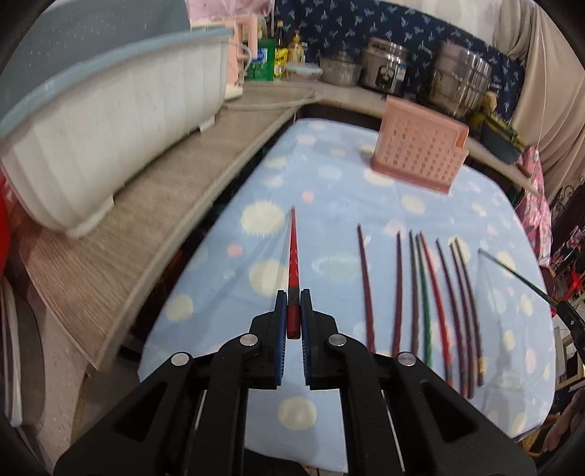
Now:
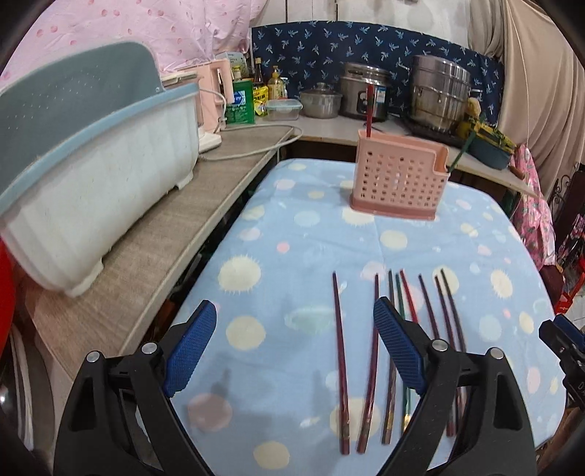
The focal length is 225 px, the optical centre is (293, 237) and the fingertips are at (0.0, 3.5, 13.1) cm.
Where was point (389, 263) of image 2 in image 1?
[410, 224]
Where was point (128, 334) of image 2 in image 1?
[141, 273]
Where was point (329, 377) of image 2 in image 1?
[357, 327]
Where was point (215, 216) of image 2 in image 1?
[242, 157]
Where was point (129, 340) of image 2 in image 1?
[144, 280]
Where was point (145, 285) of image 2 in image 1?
[164, 220]
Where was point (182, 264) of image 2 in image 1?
[209, 200]
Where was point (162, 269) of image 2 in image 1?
[185, 203]
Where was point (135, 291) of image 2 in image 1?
[152, 226]
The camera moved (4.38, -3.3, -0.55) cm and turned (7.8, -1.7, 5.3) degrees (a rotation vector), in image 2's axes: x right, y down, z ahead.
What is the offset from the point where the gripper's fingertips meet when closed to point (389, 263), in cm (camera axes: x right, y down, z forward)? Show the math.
In image 1: (410, 224)
Lens distortion: too large to triangulate
Depth ≈ 31.7 cm
Right of the camera ≈ 14.5 cm
Down from the camera ≈ 4.0 cm
From the fingertips = (right, down, depth) − fingertips = (14.5, 4.0, 31.7) − (0.0, 3.5, 13.1) = (14.5, 0.5, 18.6) cm
Between the fingers? no
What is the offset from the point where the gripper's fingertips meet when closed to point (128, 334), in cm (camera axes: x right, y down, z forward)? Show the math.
In image 1: (141, 273)
Lens distortion: too large to triangulate
Depth ≈ 16.8 cm
Right of the camera ≈ -16.9 cm
Down from the camera ≈ 9.9 cm
From the fingertips = (right, down, depth) − fingertips = (-16.9, 9.9, 16.8) − (0.0, 3.5, 13.1) = (-16.9, 6.4, 3.7) cm
Between the fingers? no
